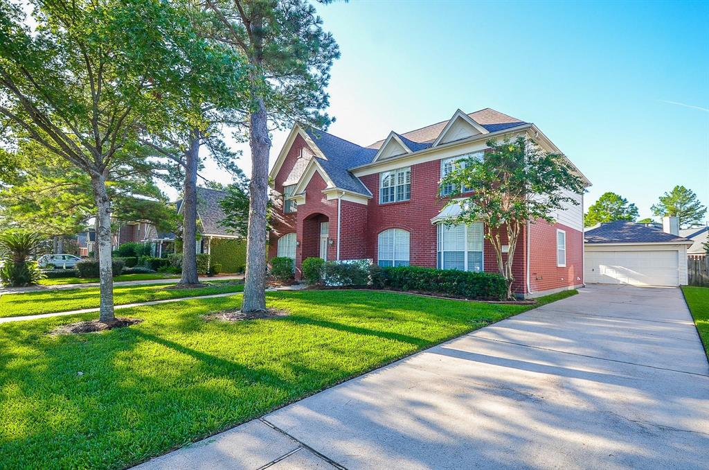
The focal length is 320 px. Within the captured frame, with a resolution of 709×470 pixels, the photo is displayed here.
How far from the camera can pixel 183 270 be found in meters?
14.0

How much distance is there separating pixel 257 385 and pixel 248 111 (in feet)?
21.3

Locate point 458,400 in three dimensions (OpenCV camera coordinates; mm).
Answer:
(1122, 1790, 3430)

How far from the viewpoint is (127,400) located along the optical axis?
324 cm

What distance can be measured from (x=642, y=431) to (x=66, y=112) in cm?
1027

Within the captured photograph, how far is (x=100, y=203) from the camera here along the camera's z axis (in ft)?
22.2

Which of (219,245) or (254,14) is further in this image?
(219,245)

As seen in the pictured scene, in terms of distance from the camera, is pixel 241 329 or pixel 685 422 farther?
pixel 241 329

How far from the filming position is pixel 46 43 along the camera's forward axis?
591cm

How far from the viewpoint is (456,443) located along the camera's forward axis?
8.64 feet

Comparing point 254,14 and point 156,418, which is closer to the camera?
point 156,418

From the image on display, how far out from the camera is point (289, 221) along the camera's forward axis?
1791 centimetres

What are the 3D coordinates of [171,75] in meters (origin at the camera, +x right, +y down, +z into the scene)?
(-3.42, -2.98, 5.91)

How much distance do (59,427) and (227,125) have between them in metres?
11.0

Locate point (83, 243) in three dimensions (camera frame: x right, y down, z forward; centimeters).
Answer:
(-3973, 127, 4638)

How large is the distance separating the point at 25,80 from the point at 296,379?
789 cm

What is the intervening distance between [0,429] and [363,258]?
43.6ft

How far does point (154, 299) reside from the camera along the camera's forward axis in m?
10.2

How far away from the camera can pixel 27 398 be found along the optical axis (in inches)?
130

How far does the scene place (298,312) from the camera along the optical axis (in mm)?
7953

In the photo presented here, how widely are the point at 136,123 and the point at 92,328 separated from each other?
15.3 ft

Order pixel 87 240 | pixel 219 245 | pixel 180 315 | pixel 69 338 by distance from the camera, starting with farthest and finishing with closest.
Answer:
pixel 87 240 → pixel 219 245 → pixel 180 315 → pixel 69 338

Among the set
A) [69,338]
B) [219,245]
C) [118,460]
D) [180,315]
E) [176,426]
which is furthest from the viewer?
[219,245]
